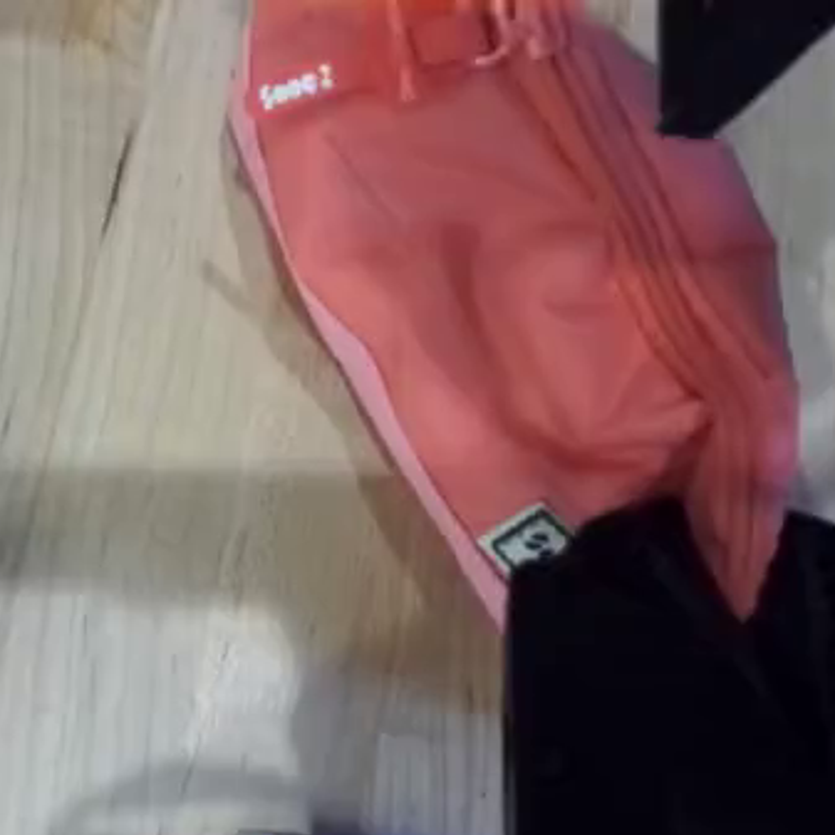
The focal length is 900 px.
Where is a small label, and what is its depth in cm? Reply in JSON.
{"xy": [531, 536], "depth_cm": 19.4}
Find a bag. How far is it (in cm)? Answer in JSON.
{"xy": [531, 249], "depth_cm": 19.3}
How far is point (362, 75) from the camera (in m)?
0.195
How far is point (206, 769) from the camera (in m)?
0.222
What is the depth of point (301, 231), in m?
0.200
